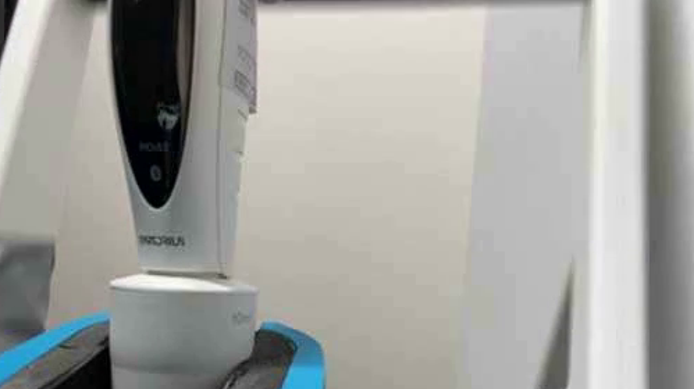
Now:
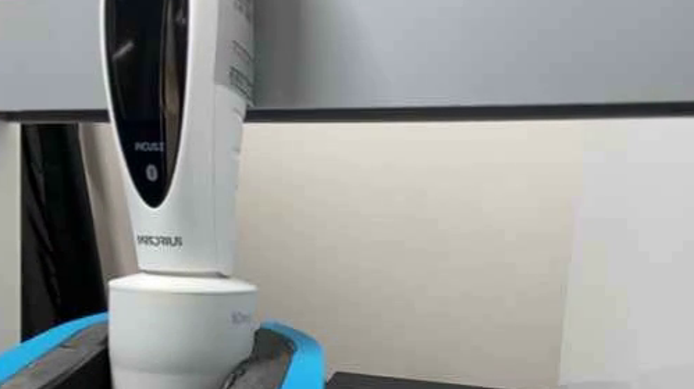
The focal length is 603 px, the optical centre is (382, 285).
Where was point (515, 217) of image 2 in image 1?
[414, 272]
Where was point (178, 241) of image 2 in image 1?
moved
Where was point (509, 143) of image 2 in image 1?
[410, 210]
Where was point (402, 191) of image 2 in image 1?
[317, 246]
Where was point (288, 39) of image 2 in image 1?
out of view
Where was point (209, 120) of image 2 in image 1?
moved
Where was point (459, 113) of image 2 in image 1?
out of view
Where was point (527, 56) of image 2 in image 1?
out of view
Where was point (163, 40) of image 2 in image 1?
on the gripper
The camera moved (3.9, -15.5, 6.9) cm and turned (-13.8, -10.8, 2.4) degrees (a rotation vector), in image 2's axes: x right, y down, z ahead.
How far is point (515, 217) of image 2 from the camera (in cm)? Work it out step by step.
Match in image 1: (414, 272)
Lens distortion: small
With the camera's turn undone = (414, 272) rotated by (13.8, 10.8, -2.4) degrees = (531, 116)
Parallax in y = 116 - 217 = -101 px
Pixels from centre = 116 - 285 = -169 px
Depth = (focal length × move down - pixels from centre × move ahead) / parallax = (603 × (-15.5) - (-169) × 6.9) / (-101) = (-9346.5 - (-1166.1)) / (-101) = -8180.4 / (-101) = 81.0 cm
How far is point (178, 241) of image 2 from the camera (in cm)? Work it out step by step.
Match in image 1: it moved, so can't triangulate
Depth ≈ 11.0 cm
